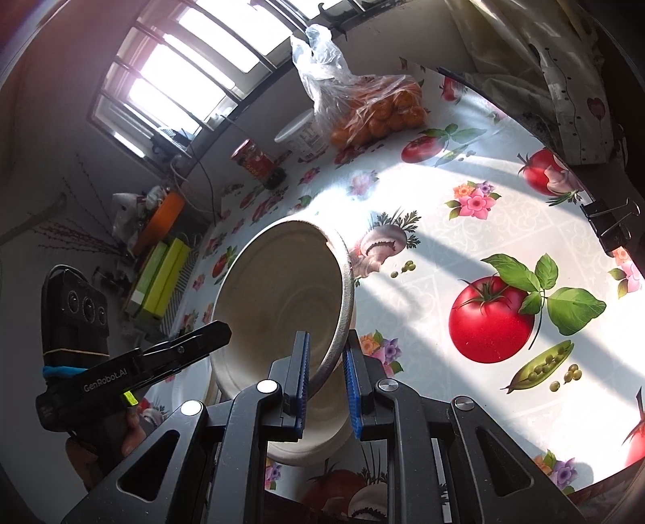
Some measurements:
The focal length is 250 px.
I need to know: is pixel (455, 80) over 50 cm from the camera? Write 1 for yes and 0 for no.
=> 0
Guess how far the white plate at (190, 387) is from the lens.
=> Roughly 36.6 cm from the viewpoint.
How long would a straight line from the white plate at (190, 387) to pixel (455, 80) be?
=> Approximately 70.4 cm.
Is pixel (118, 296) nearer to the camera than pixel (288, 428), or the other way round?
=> Pixel (288, 428) is nearer the lens.
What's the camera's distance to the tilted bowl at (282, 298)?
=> 20.0 cm or so.
